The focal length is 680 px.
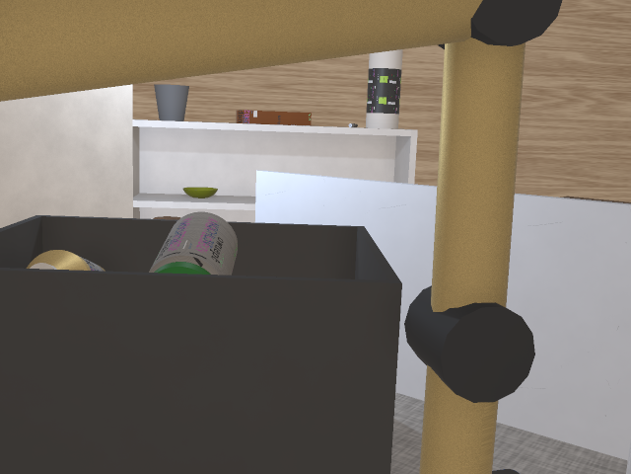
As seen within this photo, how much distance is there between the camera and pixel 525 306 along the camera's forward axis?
1.099 m

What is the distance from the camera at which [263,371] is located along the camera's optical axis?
55.0cm

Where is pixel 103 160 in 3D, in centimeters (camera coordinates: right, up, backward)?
(-34.8, 12.5, -110.6)

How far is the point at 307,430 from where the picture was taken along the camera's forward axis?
1.836ft

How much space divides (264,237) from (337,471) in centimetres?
33.4

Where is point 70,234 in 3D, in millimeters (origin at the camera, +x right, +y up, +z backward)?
(-297, 3, -818)

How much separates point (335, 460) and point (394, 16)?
0.360 m

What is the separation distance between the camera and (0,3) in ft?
0.876

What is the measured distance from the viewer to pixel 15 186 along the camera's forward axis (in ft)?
3.232

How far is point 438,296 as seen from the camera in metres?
0.477

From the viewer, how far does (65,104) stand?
3.399 feet

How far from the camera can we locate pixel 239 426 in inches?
21.94

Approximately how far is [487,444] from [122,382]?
287mm

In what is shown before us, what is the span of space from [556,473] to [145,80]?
59.0cm

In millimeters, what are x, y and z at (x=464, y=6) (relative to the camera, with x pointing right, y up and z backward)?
(89, 138, -408)

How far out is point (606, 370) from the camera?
1.038 metres
